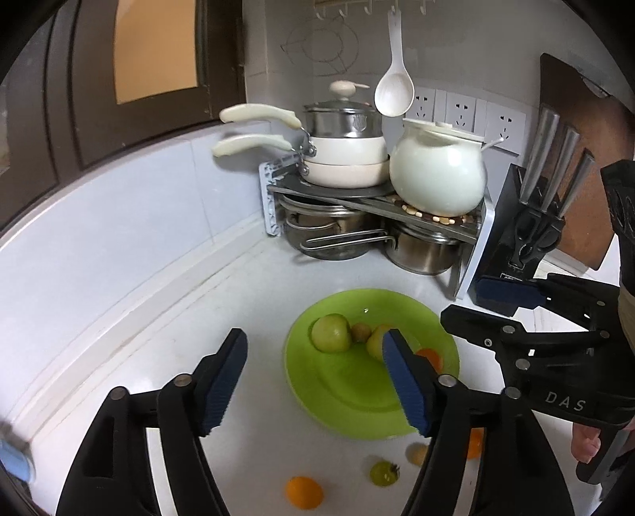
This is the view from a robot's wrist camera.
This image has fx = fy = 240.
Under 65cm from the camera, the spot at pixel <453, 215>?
yes
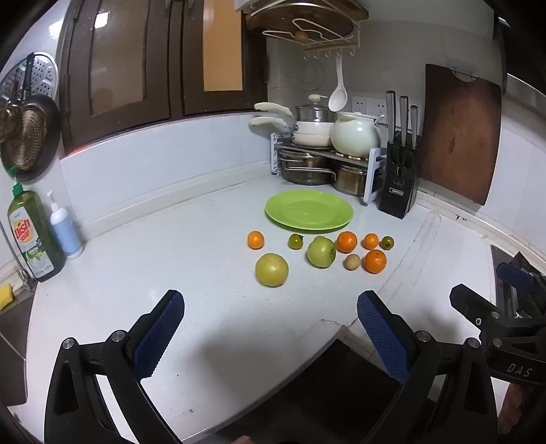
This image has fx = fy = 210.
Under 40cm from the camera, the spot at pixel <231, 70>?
no
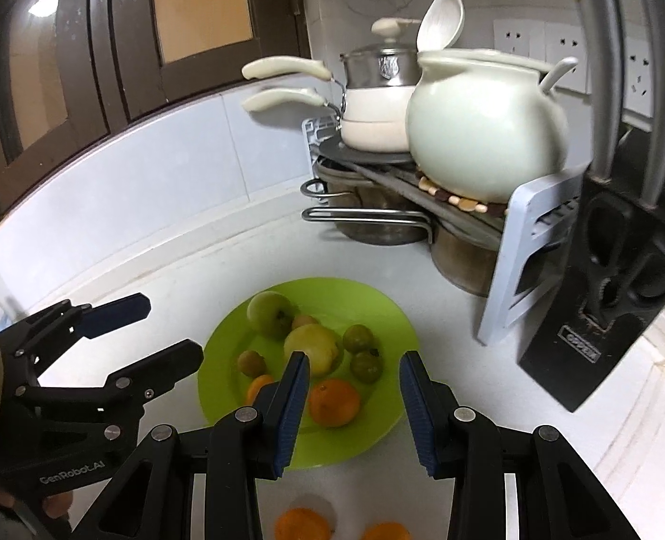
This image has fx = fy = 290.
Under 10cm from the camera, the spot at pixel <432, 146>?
no
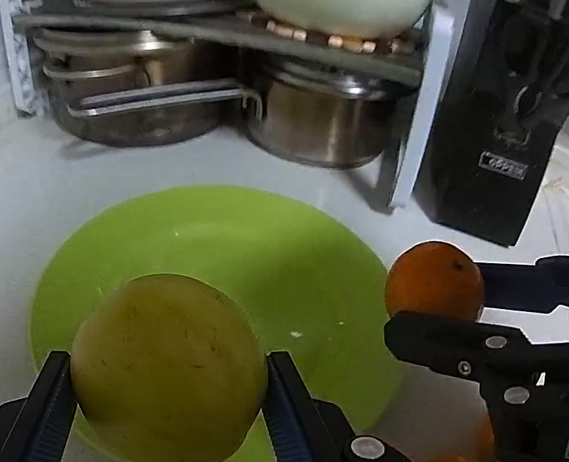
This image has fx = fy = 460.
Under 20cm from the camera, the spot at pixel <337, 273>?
no
